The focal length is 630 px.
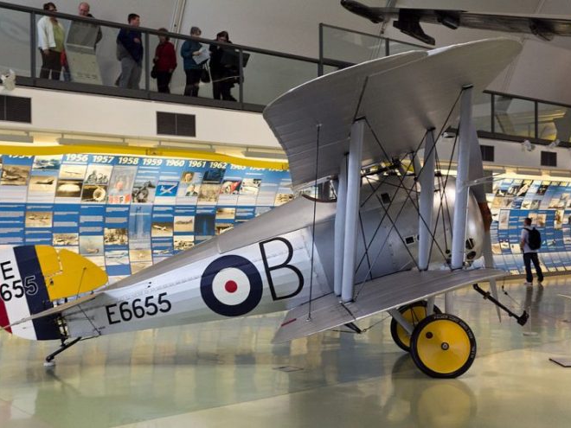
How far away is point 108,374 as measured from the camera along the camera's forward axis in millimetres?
5632

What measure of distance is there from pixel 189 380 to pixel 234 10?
9.14 meters

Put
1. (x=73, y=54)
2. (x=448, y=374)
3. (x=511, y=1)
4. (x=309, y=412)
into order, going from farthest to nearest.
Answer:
(x=511, y=1) → (x=73, y=54) → (x=448, y=374) → (x=309, y=412)

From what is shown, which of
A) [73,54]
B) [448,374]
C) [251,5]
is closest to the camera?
[448,374]

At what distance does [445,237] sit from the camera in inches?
232

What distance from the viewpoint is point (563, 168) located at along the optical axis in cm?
1410

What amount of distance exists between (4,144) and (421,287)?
553 cm

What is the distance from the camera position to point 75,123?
7.80 metres

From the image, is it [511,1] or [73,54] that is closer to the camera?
[73,54]

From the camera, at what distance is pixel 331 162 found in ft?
19.4

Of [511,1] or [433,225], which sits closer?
[433,225]

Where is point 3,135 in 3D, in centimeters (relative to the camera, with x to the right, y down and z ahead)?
(-339, -95, 756)

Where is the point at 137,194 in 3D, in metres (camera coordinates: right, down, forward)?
(-2.18, -0.28, 9.31)

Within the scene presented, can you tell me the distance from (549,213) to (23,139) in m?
12.7

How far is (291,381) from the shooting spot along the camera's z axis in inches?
212

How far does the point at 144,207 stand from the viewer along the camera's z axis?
9.47 meters

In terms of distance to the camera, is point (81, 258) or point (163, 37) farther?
point (163, 37)

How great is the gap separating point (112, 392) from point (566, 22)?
32.7ft

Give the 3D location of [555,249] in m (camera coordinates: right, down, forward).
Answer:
(6.87, 0.90, 16.17)

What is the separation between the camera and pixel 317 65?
10304 mm

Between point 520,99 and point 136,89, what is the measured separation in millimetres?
8904

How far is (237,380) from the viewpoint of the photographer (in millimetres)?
5456

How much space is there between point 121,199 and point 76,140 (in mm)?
1357
